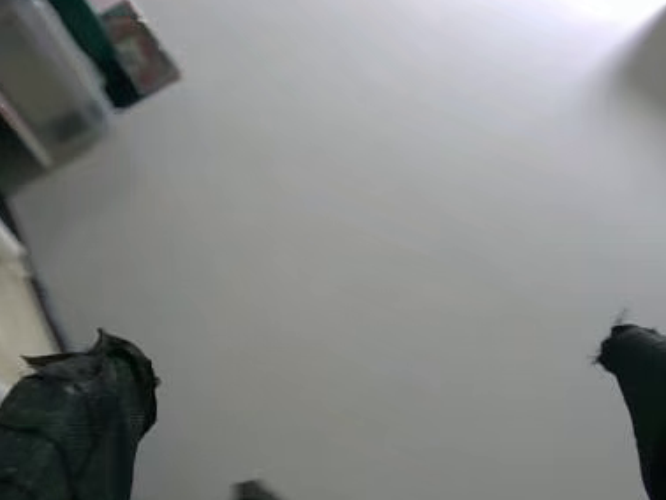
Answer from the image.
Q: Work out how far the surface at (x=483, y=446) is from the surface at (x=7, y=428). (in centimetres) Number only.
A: 80
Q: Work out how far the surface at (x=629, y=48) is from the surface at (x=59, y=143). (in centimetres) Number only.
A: 88
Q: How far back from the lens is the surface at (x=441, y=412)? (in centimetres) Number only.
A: 84
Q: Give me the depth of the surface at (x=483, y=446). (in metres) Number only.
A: 0.82
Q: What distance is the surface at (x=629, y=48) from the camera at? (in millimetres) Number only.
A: 1072
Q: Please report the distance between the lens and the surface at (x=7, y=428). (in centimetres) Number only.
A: 7
